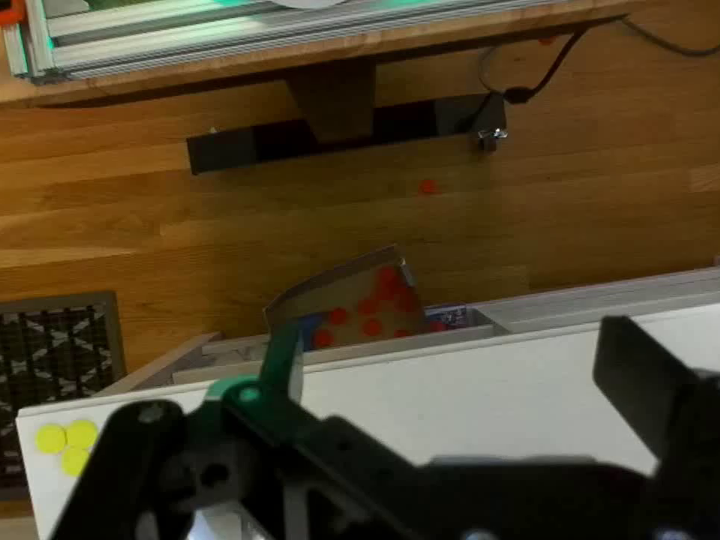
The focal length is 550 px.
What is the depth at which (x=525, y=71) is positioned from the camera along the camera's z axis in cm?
129.4

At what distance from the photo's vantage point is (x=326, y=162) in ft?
4.296

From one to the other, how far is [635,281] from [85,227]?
4.040ft

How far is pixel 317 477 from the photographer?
8.6 centimetres

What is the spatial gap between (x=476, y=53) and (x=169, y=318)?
972 millimetres

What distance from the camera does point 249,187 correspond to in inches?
51.84

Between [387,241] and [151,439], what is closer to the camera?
[151,439]

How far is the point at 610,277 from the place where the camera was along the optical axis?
1338 mm

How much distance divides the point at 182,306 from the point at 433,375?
909 mm

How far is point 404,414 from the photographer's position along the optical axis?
1.958ft

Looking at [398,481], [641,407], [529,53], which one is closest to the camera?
[398,481]

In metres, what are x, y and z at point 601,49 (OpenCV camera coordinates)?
(0.564, -0.518, 1.307)

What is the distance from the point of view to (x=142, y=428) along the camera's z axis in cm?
10.1

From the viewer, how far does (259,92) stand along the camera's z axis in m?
1.291

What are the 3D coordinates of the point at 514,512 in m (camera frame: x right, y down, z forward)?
(0.023, 0.037, 0.084)

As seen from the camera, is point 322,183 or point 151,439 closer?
point 151,439

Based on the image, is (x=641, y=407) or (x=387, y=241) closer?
(x=641, y=407)

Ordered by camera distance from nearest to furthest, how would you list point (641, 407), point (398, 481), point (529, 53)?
point (398, 481) → point (641, 407) → point (529, 53)

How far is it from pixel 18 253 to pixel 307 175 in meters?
0.744

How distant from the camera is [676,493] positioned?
3.13 inches

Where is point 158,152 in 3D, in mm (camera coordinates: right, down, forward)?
(-484, -282, 1314)

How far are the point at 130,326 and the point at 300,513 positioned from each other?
137.7 cm

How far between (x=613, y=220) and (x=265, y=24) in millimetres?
1055
